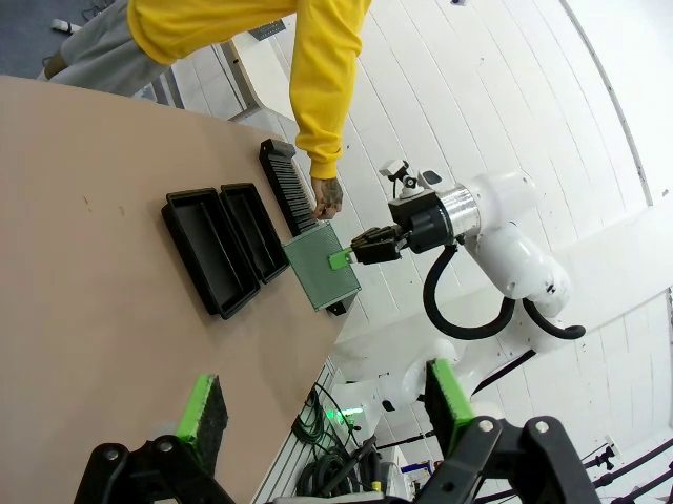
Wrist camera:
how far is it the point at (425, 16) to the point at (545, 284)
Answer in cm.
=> 186 cm.
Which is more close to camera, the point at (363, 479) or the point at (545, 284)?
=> The point at (545, 284).
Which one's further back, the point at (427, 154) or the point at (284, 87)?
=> The point at (427, 154).
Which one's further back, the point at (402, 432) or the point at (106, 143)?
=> The point at (402, 432).
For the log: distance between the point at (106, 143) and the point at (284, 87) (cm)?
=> 127 cm.
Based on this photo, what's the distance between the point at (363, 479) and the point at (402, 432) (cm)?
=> 131 cm.
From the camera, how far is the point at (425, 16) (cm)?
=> 179 cm.
